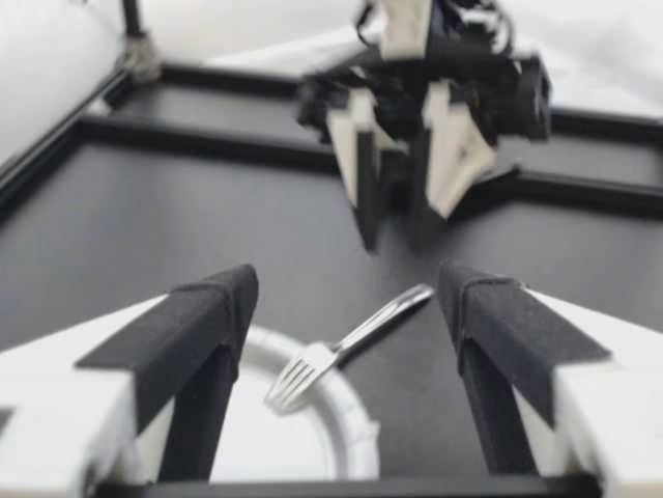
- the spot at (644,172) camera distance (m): 0.733
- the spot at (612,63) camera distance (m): 0.917
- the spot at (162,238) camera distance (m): 0.615
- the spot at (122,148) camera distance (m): 0.734
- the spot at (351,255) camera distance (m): 0.605
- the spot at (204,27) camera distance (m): 0.954
